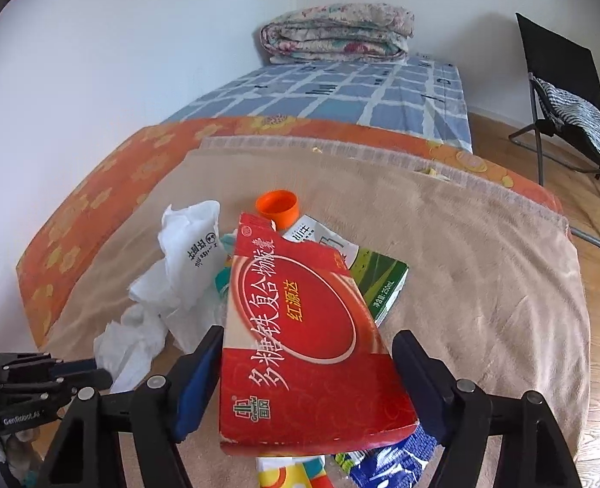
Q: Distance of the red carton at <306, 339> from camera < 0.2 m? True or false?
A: True
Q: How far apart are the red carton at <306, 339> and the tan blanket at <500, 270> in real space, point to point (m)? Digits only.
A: 0.237
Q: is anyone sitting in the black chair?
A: no, nobody is sitting in it.
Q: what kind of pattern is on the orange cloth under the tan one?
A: floral
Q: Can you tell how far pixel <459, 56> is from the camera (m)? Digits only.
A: 1.034
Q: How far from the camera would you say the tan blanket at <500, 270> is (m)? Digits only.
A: 0.219
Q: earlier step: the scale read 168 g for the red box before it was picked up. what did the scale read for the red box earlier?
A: the scale read 168 g.
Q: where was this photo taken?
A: in a bedroom
